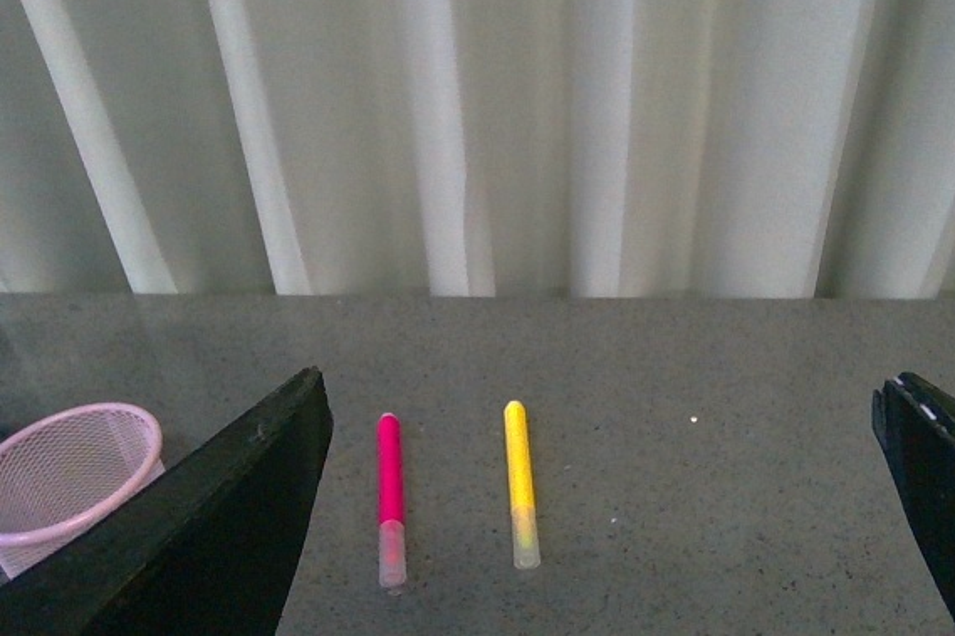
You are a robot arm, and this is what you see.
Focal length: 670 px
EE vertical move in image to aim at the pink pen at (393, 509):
down
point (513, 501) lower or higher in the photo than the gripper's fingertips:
lower
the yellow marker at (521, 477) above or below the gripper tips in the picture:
below
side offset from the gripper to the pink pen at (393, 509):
4.0in to the left
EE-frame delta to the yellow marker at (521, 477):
0.8in to the left; 11.4in down; 9.1in forward
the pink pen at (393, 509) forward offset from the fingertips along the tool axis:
8.2in
